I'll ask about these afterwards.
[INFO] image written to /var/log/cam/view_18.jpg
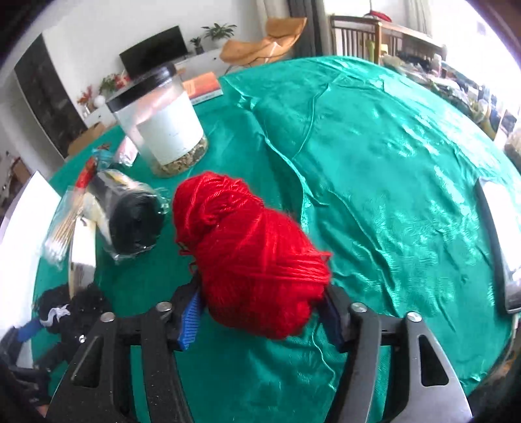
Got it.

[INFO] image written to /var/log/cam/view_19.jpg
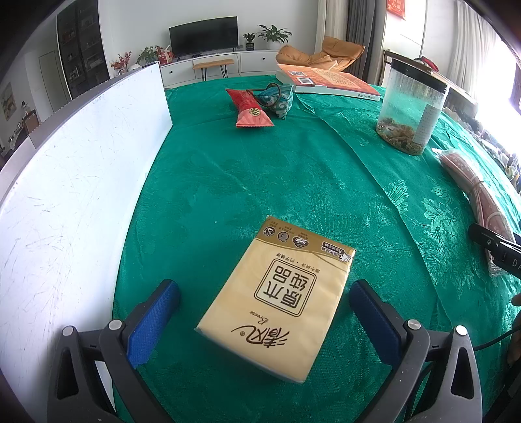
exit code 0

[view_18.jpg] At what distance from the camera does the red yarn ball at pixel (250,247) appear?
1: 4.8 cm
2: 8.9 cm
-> 2: 8.9 cm
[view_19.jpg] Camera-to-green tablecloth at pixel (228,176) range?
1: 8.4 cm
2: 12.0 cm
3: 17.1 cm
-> 3: 17.1 cm
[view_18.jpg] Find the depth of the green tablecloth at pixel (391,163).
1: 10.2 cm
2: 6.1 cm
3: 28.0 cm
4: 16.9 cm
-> 4: 16.9 cm
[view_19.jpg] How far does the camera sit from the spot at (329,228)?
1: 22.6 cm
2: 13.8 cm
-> 2: 13.8 cm
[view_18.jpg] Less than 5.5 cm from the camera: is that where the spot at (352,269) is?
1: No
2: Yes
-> 1: No
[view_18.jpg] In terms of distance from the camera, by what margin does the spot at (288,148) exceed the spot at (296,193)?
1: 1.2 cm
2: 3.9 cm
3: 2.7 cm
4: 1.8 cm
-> 2: 3.9 cm
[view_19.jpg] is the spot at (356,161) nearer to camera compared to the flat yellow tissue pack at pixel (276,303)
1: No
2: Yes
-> 1: No
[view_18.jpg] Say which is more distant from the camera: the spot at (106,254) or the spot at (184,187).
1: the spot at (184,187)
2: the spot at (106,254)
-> 2: the spot at (106,254)
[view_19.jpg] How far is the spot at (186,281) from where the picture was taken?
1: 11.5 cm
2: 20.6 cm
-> 1: 11.5 cm
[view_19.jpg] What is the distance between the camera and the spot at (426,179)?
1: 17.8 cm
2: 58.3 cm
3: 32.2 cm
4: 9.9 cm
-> 1: 17.8 cm
